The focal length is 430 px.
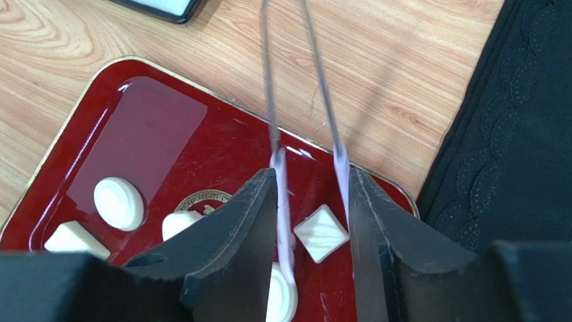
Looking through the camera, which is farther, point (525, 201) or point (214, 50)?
point (214, 50)

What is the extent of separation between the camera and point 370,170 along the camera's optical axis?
10.69 inches

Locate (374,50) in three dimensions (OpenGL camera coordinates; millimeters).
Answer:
(61, 77, -286)

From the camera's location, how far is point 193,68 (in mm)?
306

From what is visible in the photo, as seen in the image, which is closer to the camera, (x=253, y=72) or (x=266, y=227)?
(x=266, y=227)

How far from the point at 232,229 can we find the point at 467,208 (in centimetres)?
20.3

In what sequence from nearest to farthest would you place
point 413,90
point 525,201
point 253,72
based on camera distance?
1. point 525,201
2. point 413,90
3. point 253,72

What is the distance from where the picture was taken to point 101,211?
28.7cm

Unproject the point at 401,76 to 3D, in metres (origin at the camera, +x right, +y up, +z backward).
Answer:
(0.078, 0.057, -0.281)

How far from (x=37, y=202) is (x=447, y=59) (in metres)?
0.293

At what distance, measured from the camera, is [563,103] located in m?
0.253

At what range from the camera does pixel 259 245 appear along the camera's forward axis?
0.327 ft

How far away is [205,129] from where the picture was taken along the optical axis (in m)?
0.294

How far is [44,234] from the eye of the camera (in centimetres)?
30.2

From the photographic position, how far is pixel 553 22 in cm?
25.9

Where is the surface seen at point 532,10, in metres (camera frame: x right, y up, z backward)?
(0.162, 0.099, -0.262)

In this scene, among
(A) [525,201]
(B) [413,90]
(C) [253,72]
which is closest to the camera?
(A) [525,201]

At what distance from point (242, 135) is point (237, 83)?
3.9 centimetres

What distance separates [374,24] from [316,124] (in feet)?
0.267

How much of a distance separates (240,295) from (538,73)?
26.1 cm

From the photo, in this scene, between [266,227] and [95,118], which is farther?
[95,118]

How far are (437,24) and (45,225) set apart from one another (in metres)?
0.303

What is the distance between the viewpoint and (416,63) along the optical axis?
280 millimetres
